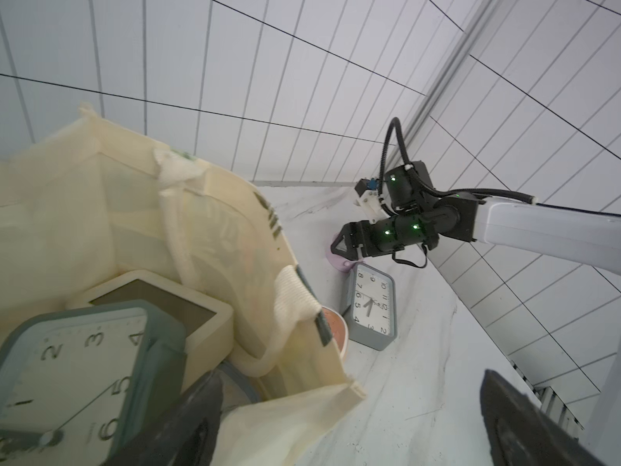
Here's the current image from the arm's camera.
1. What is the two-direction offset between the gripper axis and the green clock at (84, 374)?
Left 0.167 m, down 0.062 m
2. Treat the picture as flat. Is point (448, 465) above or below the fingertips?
Below
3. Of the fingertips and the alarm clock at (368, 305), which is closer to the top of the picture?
The alarm clock at (368, 305)
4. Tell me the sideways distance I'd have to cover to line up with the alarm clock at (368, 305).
Right 0.046 m
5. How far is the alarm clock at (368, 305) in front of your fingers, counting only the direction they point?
Around 0.319 m
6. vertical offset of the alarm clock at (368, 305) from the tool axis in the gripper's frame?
Down 0.245 m
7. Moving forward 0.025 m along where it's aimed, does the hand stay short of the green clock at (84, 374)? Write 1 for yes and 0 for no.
1
